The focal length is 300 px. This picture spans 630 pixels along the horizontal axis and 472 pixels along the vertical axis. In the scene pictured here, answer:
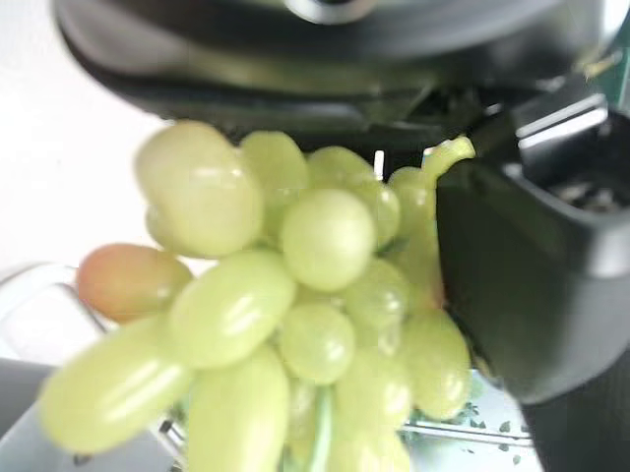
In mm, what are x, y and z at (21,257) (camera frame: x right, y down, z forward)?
(-624, 29, 603)

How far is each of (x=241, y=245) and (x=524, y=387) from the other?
0.231ft

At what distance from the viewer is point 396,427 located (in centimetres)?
6.8

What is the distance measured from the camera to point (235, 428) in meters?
0.056

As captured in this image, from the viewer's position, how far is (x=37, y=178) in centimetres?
62.9

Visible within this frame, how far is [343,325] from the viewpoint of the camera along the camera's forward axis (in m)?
0.067

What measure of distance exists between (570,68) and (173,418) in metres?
0.096

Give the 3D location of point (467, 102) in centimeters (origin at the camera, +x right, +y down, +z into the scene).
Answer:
(2.5, -2.5, 5.4)

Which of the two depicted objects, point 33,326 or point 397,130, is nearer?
point 397,130

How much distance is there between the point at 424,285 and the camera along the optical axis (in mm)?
77

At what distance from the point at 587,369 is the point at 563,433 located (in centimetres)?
4.3

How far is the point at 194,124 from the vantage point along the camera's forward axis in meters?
0.062

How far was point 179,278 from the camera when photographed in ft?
0.208

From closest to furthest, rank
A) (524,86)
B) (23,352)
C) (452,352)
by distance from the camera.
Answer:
(524,86) < (452,352) < (23,352)

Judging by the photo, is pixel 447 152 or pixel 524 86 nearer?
pixel 524 86

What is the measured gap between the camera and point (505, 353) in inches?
2.65

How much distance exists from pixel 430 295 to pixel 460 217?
2.4cm

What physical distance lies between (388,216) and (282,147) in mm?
30

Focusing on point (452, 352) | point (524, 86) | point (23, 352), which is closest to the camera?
point (524, 86)

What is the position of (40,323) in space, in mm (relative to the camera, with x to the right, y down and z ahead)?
(-611, 170, 631)

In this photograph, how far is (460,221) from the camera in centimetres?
6.2

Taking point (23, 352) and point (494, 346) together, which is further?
point (23, 352)

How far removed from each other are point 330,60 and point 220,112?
2.6cm
